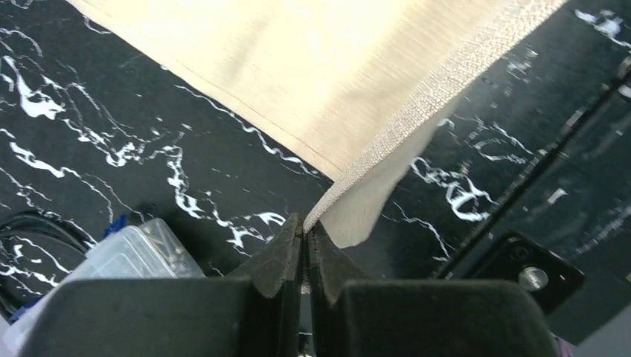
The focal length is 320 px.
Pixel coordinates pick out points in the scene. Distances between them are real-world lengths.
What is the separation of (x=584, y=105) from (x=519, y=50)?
0.06 m

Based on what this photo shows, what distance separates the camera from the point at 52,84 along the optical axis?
0.26 meters

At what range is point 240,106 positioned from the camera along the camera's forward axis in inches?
9.47

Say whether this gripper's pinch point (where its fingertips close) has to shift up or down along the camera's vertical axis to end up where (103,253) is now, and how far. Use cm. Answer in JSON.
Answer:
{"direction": "down", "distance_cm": 3.6}

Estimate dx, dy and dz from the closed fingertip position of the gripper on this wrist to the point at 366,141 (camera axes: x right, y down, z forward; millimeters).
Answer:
(44, -47, 86)

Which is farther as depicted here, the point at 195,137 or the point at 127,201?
the point at 127,201

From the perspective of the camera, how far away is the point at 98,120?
261 mm

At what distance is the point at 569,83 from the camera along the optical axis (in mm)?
205

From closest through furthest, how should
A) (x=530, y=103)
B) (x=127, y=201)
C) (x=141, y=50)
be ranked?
(x=530, y=103), (x=141, y=50), (x=127, y=201)

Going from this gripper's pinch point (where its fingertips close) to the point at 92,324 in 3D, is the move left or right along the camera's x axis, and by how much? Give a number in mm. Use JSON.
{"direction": "left", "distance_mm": 18}

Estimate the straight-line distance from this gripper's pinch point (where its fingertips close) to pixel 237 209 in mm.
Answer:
134

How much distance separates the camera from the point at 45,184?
0.29 meters

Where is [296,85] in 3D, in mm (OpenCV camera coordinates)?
(-9, -68, 230)

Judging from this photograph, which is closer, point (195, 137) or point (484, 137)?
point (484, 137)

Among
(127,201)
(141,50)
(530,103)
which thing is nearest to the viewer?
(530,103)

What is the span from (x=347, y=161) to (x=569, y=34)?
0.16m

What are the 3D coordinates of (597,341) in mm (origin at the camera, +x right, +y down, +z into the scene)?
(237, 131, 262)

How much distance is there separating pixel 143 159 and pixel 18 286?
0.23 metres

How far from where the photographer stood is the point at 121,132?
0.26 m

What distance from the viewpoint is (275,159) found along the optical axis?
25.1 cm

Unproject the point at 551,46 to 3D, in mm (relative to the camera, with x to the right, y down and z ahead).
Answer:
(152, -85, 200)

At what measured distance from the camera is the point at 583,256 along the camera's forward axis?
24.1 cm

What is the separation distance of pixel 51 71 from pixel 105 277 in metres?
0.17

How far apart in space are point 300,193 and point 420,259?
11.1cm

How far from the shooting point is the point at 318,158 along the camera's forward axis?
24.5 cm

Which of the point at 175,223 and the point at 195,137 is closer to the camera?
the point at 195,137

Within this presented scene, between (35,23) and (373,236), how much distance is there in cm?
30.8
